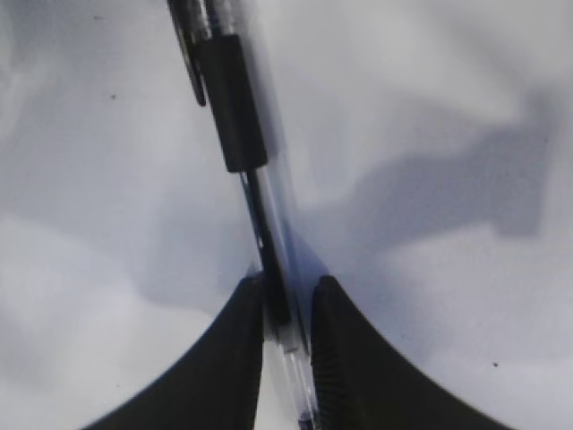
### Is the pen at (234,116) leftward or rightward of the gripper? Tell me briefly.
It's left for the pen at (234,116).

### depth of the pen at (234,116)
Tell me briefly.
Somewhere near 4.0 inches.

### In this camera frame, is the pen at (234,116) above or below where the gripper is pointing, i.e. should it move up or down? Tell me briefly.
Up, in its own frame.

